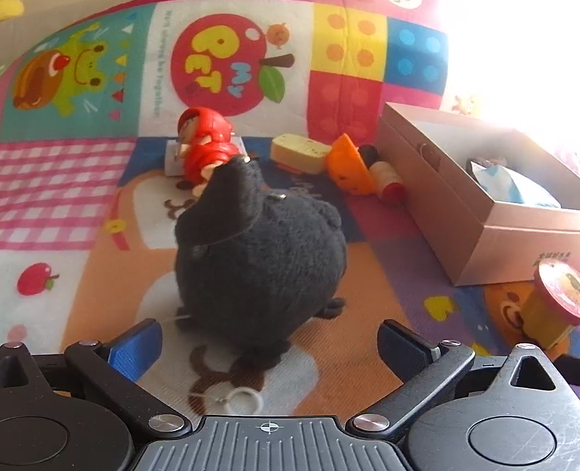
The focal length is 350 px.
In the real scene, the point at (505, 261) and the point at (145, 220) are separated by 26.5 centimetres, point to point.
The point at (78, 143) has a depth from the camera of 33.3 centimetres.
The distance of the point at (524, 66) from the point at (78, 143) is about 67.2 centimetres.
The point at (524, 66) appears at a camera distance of 43.2 centimetres.
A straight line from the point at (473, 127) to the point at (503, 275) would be 21.4 centimetres long.
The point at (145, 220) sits 24.5 centimetres from the camera.
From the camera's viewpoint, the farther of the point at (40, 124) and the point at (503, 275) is the point at (40, 124).
